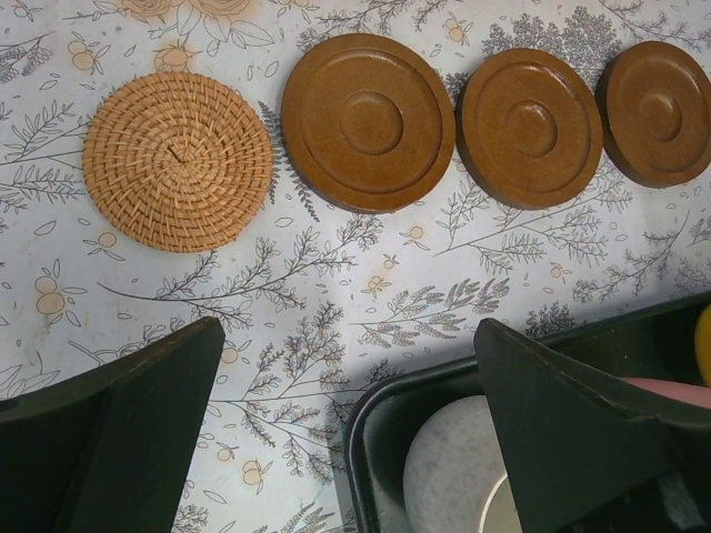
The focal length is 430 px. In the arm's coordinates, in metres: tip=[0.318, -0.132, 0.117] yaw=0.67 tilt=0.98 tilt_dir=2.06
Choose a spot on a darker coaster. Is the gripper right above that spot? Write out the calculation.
Darker coaster: at (529, 127)
Where the gripper would land: (301, 318)
Error right in the image ≈ 0.152 m
Error up in the image ≈ 0.129 m
Image right, in the arm's axes = (cos(yaw), sin(yaw)) = (cos(0.67), sin(0.67)) = (0.784, 0.621)
Image up, in the arm's axes = (-sin(yaw), cos(yaw)) = (-0.621, 0.784)
Move = error right × image right + error up × image up = 0.152 × (0.784, 0.621) + 0.129 × (-0.621, 0.784) = (0.039, 0.196) m
Target = tip + move = (0.318, -0.132) + (0.039, 0.196) = (0.357, 0.064) m
Length of the move = √(0.039² + 0.196²) = 0.200 m
Lined up (within 0.02 m)? 0.200 ≥ 0.02, so no
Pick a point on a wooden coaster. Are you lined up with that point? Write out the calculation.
Wooden coaster: at (369, 117)
Where the gripper would land: (301, 318)
Error right in the image ≈ 0.038 m
Error up in the image ≈ 0.123 m
Image right, in the arm's axes = (cos(yaw), sin(yaw)) = (cos(0.67), sin(0.67)) = (0.784, 0.621)
Image up, in the arm's axes = (-sin(yaw), cos(yaw)) = (-0.621, 0.784)
Move = error right × image right + error up × image up = 0.038 × (0.784, 0.621) + 0.123 × (-0.621, 0.784) = (-0.047, 0.120) m
Target = tip + move = (0.318, -0.132) + (-0.047, 0.120) = (0.271, -0.012) m
Length of the move = √((-0.047)² + 0.120²) = 0.129 m
Lined up (within 0.02 m)? 0.129 ≥ 0.02, so no
